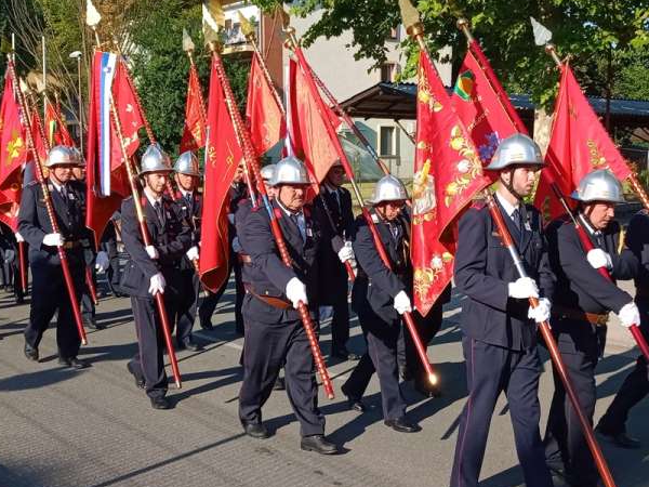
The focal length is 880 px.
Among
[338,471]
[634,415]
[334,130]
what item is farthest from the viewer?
[334,130]

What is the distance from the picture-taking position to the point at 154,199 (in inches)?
289

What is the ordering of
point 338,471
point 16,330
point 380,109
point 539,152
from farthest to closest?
point 380,109 → point 16,330 → point 338,471 → point 539,152

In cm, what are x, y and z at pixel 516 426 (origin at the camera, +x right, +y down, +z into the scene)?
(99, 95, 453)

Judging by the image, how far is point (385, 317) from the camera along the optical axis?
648 centimetres

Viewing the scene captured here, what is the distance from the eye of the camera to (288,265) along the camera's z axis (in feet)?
18.5

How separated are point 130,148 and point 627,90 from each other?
193ft

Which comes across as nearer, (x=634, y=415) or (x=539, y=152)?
(x=539, y=152)

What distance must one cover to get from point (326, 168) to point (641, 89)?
200ft

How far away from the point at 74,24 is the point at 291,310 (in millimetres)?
25548

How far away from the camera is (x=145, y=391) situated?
23.4 feet

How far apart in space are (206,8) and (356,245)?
2.50 metres

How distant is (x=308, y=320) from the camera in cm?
564

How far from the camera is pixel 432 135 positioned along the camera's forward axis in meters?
5.71

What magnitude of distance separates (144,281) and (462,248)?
10.6ft

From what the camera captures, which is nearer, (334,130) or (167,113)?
(334,130)

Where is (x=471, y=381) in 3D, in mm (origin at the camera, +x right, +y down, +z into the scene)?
(783, 737, 4676)

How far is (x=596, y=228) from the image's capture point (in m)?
5.29

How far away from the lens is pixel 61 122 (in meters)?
13.6

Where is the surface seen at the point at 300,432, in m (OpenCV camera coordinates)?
(-0.17, 1.31, 6.13)

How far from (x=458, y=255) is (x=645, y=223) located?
1.53m

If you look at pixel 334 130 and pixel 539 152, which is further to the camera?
pixel 334 130

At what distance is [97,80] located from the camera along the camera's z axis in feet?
28.9
